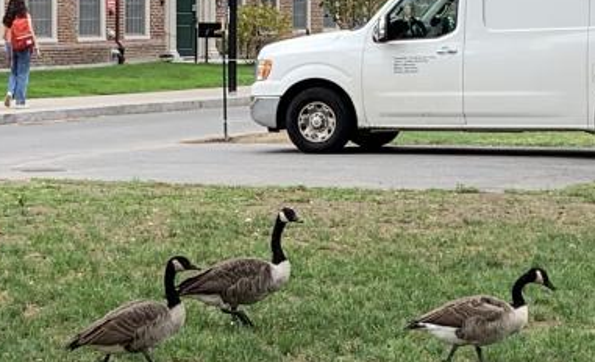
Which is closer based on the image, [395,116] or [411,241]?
[411,241]

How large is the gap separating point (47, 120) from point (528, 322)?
19.4 metres

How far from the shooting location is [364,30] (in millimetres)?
20977

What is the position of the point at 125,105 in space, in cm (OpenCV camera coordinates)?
(-296, -131, 3025)

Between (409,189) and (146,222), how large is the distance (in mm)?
3567

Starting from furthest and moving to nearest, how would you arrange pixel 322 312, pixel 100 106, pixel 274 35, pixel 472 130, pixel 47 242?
pixel 274 35
pixel 100 106
pixel 472 130
pixel 47 242
pixel 322 312

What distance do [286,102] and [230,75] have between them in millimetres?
14596

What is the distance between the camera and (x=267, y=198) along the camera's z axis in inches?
579

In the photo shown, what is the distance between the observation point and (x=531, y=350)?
8.51 meters

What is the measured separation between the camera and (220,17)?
4740 centimetres

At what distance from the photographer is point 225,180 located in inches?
677

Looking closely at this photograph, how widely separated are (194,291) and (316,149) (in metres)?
12.2

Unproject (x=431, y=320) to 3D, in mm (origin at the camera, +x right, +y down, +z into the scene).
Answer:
(605, 630, 7984)

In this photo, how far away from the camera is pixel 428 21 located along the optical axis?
67.2ft

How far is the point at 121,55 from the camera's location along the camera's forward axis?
43481mm

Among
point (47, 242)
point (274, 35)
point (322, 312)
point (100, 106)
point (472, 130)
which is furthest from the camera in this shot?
point (274, 35)

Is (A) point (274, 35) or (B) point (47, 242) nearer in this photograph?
(B) point (47, 242)

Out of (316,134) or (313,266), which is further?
(316,134)

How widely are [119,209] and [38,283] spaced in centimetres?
344

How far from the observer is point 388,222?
13127 millimetres

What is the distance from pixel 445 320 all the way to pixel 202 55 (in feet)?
130

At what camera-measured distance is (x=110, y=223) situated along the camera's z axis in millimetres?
12861

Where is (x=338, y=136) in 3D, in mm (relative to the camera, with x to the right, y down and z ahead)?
(480, -527, 20888)
